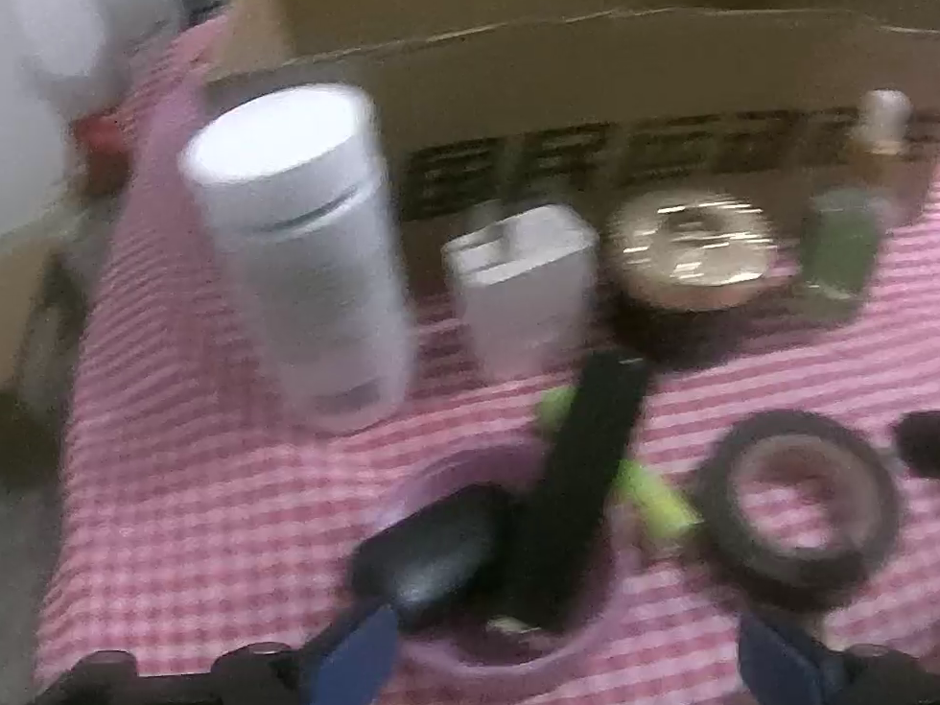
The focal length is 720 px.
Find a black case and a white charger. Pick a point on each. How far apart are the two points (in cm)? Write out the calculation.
Black case: at (433, 552), depth ~ 18.2 cm
White charger: at (524, 293), depth ~ 23.2 cm
Gap across the image ~ 8.0 cm
Depth gap = 23.2 - 18.2 = 5.0 cm
Distance = sqrt(gap across the image**2 + depth gap**2) = sqrt(8.0**2 + 5.0**2) = 9.4 cm
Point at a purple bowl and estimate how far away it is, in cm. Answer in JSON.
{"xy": [509, 663], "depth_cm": 18.7}
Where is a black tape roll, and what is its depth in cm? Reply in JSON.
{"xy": [802, 505], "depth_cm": 22.6}
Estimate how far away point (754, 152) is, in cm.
26.2
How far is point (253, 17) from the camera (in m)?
0.25
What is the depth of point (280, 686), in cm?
8.7
